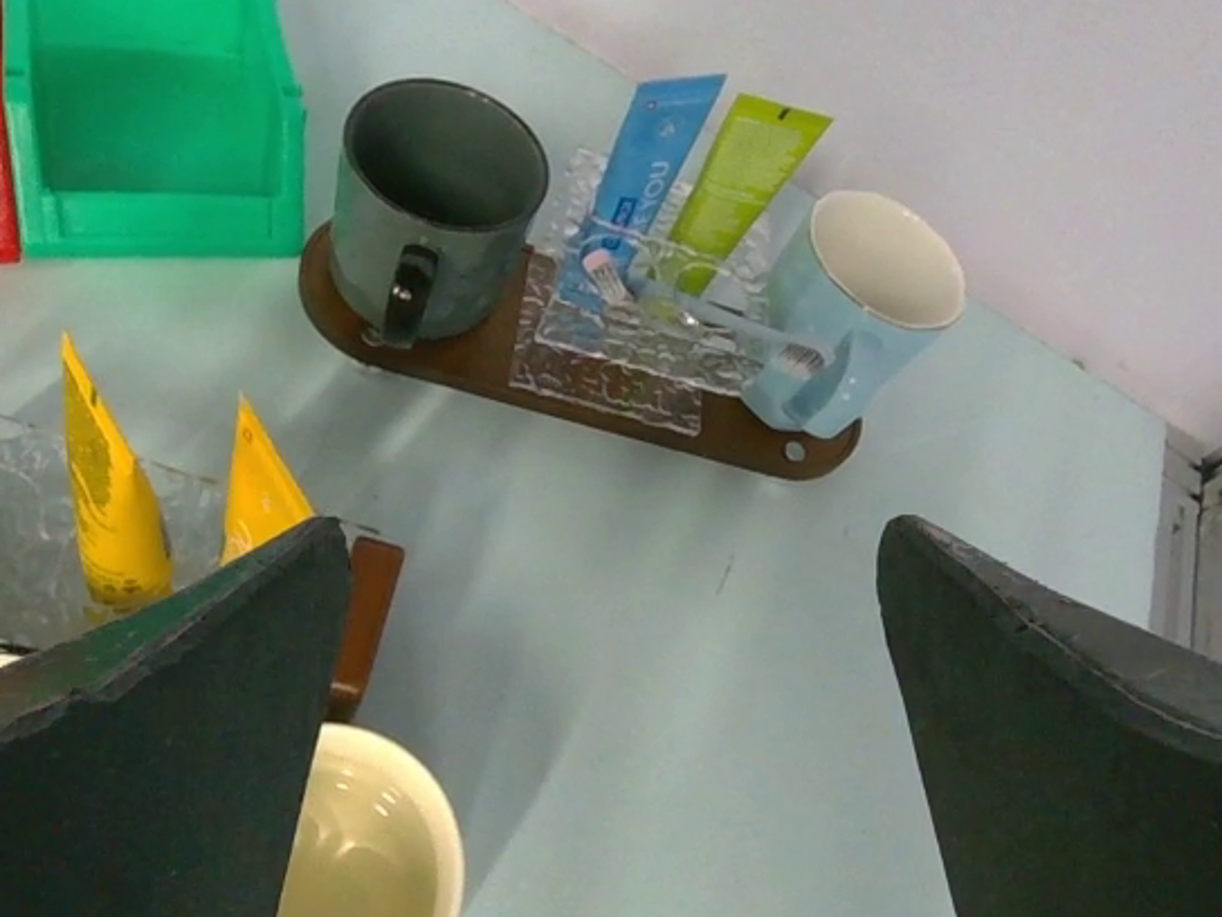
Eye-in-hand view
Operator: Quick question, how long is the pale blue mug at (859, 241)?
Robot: 12.2 centimeters
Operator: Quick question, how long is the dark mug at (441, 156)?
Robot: 11.6 centimeters
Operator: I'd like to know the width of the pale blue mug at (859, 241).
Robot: 7.4 centimeters
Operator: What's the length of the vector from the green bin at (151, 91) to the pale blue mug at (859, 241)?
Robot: 38.2 centimeters
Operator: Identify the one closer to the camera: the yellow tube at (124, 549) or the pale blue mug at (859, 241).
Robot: The yellow tube
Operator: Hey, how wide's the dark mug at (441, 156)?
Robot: 8.1 centimeters
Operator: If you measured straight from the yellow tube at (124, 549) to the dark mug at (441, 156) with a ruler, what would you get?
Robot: 24.4 centimeters
